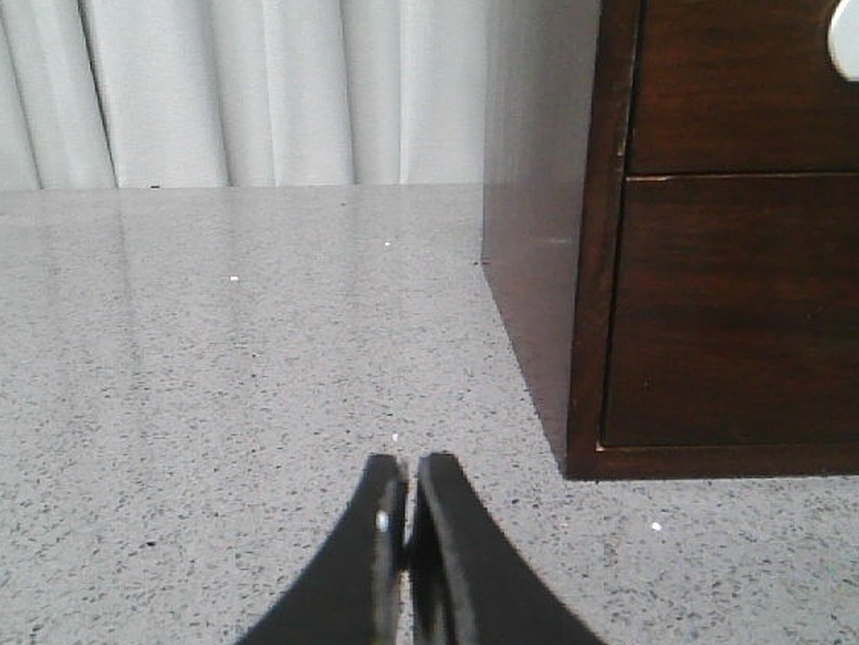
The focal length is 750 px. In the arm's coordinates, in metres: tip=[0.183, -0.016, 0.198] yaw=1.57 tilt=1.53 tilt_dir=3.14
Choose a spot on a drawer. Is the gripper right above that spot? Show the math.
Drawer: at (757, 297)
Spot straight below the gripper: below the image
Error right in the image ≈ 0.120 m
Error up in the image ≈ 0.140 m
Image right, in the arm's axes = (cos(yaw), sin(yaw)) = (cos(1.57), sin(1.57)) = (0.001, 1.000)
Image up, in the arm's axes = (-sin(yaw), cos(yaw)) = (-1.000, 0.001)
Move = error right · image right + error up · image up = 0.120 · (0.001, 1.000) + 0.140 · (-1.000, 0.001) = (-0.140, 0.120) m
Goal = tip + move = (0.183, -0.016) + (-0.140, 0.120) = (0.043, 0.104) m
Length of the move = √((-0.140)² + 0.120²) = 0.184 m
Lined up (within 0.02 m)? 0.184 ≥ 0.02, so no
